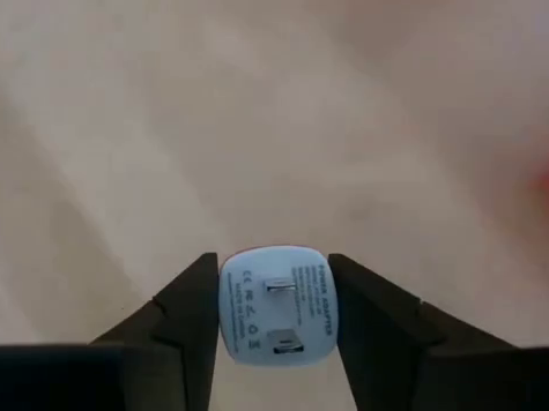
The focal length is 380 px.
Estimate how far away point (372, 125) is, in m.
0.168
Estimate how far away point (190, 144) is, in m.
0.172
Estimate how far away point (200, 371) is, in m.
0.074
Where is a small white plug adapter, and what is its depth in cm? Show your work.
Location: (276, 306)
Endpoints: (276, 246), (281, 365)
Size in pixels = √((281 − 276)² + (365 − 246)²) = 119 px
True size ≈ 2.9 cm
Depth = focal length × true size ÷ size in pixels = 380 × 2.9 ÷ 119 = 9.3 cm
